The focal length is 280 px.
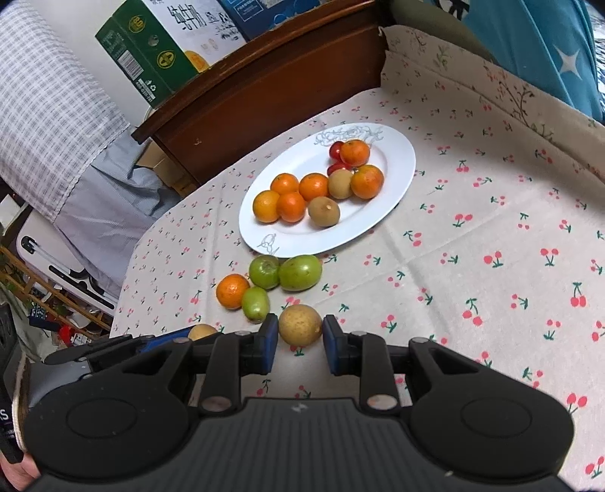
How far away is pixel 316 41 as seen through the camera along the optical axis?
0.330 m

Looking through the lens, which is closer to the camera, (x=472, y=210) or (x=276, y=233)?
(x=472, y=210)

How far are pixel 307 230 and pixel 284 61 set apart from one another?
0.287 m

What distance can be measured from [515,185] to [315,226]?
0.186m

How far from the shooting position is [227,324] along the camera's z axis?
9.88 inches

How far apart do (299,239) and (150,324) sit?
227 mm

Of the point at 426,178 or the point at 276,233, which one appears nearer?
the point at 426,178

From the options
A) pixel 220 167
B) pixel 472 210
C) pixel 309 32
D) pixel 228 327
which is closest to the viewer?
pixel 472 210

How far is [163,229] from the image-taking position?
1.535 feet

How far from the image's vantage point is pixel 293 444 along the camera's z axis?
45 millimetres

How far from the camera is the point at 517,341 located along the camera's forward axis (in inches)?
4.73

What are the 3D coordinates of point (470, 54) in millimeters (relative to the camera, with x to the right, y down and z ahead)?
(154, -180, 169)

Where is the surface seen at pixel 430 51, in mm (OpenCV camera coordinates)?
(147, -229, 231)

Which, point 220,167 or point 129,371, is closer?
point 129,371

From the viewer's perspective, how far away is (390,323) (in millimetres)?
174

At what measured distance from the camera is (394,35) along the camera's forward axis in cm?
28.6

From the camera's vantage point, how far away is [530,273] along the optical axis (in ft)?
0.447

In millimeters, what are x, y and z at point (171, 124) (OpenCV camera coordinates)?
(-225, -228, 420)

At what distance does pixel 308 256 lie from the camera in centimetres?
22.2

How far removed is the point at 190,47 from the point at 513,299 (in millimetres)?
509

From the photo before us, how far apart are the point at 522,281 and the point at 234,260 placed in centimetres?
27.0

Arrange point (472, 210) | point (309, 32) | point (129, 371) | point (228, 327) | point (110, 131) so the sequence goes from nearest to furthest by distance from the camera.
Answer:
1. point (129, 371)
2. point (472, 210)
3. point (228, 327)
4. point (309, 32)
5. point (110, 131)

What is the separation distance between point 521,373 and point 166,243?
18.66 inches
